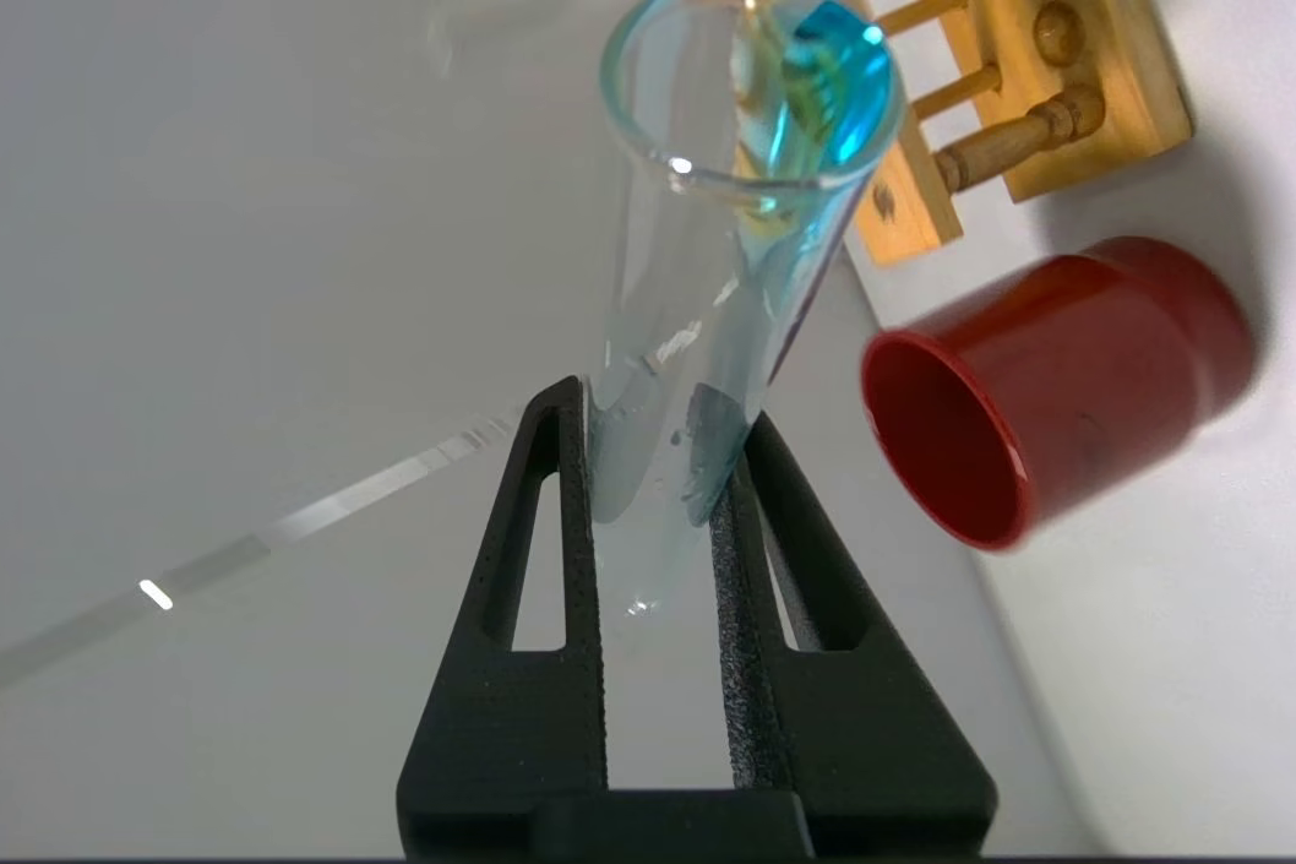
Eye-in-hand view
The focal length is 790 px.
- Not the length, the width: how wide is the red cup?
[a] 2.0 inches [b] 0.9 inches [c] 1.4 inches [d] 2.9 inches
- [d] 2.9 inches
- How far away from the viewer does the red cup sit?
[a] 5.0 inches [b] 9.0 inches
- [b] 9.0 inches
